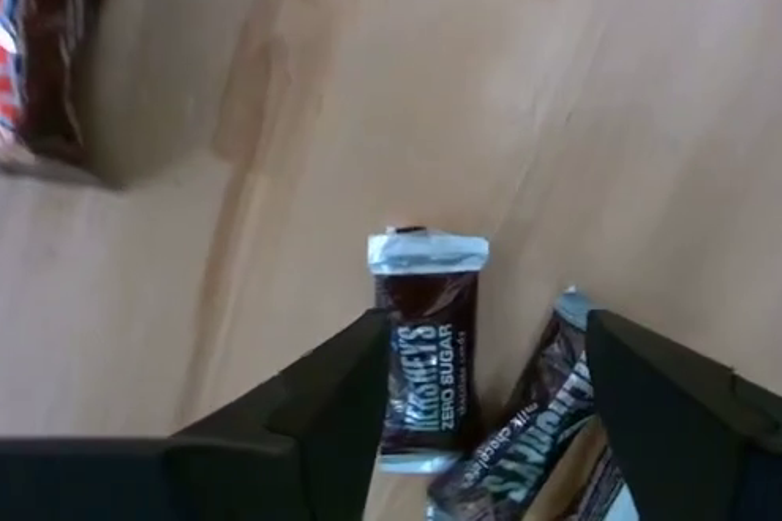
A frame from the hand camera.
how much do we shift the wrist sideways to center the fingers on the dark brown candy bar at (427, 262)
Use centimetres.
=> 1.4cm left
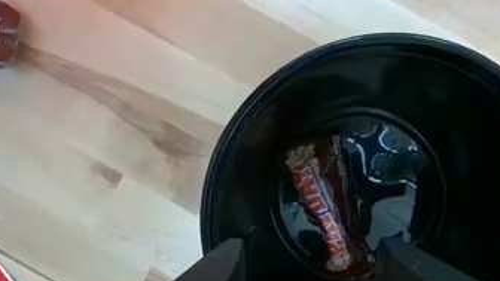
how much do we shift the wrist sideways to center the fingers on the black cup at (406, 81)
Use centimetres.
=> 4.9cm right
